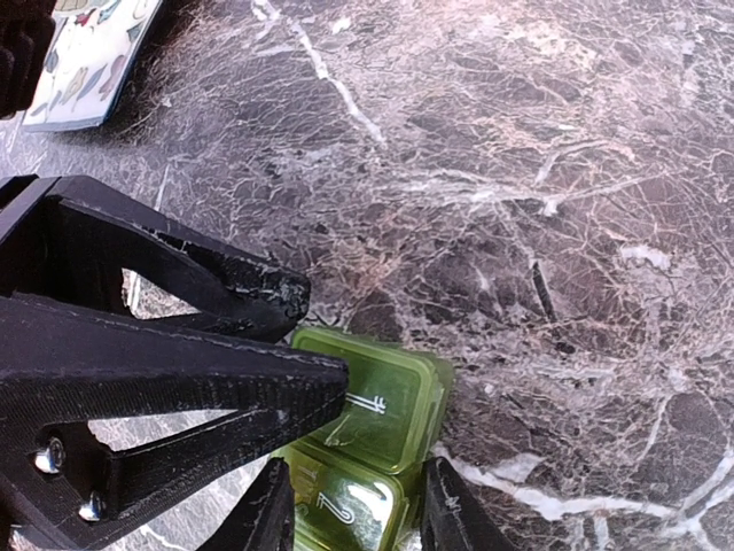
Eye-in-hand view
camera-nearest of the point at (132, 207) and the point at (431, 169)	the point at (132, 207)
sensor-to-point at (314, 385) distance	7.8 centimetres
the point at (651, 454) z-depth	7.9 centimetres
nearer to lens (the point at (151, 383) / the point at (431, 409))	the point at (151, 383)
